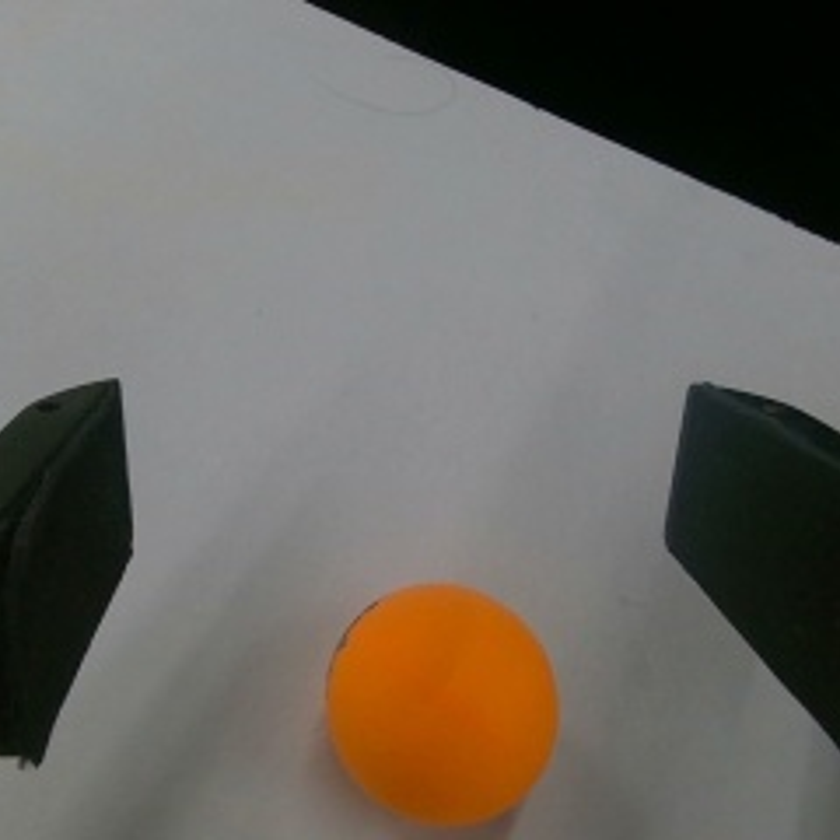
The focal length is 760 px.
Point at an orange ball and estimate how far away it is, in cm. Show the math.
Pixel: (442, 698)
Endpoints: (327, 705), (554, 705)
Size in the image = 554 - 327 = 227 px
Actual size: about 3.8 cm
Distance = focal length * actual size / size in the image = 760 * 3.8 / 227 = 12.7 cm
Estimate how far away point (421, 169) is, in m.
0.251
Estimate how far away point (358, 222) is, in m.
0.232
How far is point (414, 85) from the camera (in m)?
0.279
